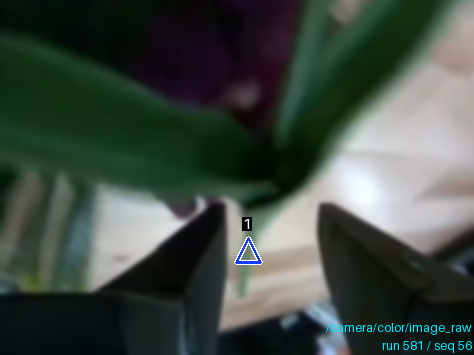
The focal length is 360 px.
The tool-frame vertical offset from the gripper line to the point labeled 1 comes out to 59 mm down.
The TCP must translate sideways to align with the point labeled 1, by 6 mm left.
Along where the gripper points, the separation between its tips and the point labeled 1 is 71 mm.
